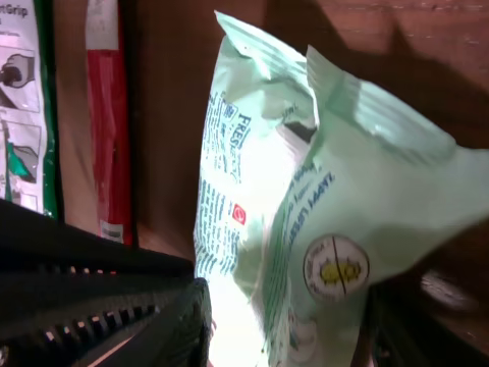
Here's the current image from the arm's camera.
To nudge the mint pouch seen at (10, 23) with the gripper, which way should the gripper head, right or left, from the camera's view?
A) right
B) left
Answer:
B) left
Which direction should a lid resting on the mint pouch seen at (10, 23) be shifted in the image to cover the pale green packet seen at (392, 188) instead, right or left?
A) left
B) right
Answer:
B) right
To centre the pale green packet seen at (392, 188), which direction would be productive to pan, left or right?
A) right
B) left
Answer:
A) right
